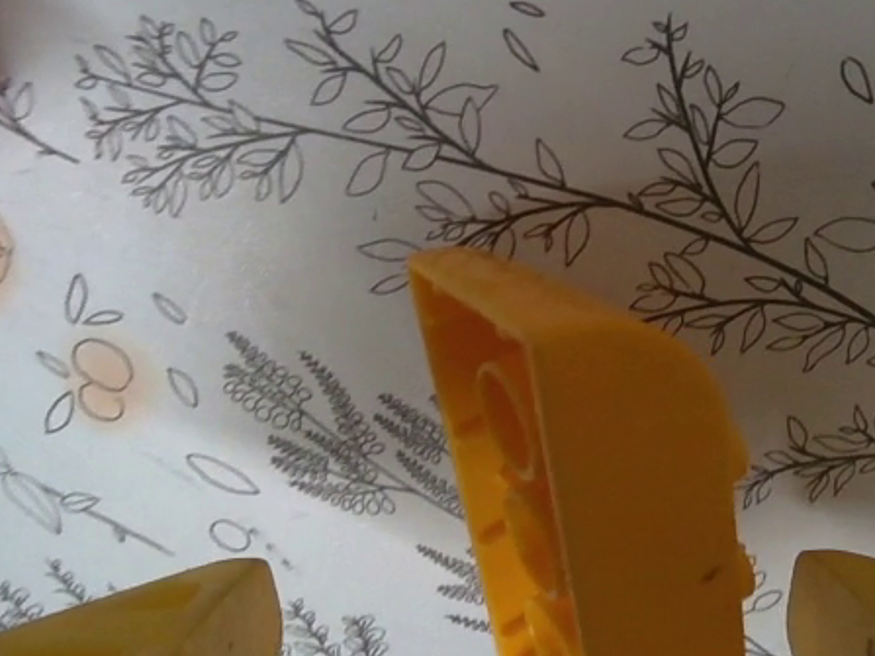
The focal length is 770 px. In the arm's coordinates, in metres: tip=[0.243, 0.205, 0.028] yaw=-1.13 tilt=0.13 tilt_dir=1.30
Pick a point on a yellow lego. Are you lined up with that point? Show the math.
Yellow lego: pixel (594, 441)
Spot straight below the gripper: (538, 555)
Error right in the image ≈ 0.007 m
Error up in the image ≈ 0.031 m
Image right, in the arm's axes = (cos(yaw), sin(yaw)) = (cos(-1.13), sin(-1.13)) = (0.427, -0.904)
Image up, in the arm's axes = (-sin(yaw), cos(yaw)) = (0.904, 0.427)
Move = error right × image right + error up × image up = 0.007 × (0.427, -0.904) + 0.031 × (0.904, 0.427) = (0.031, 0.007) m
Target = tip + move = (0.243, 0.205) + (0.031, 0.007) = (0.274, 0.212) m
Length of the move = √(0.031² + 0.007²) = 0.032 m
Lined up (within 0.02 m)? 0.032 ≥ 0.02, so no
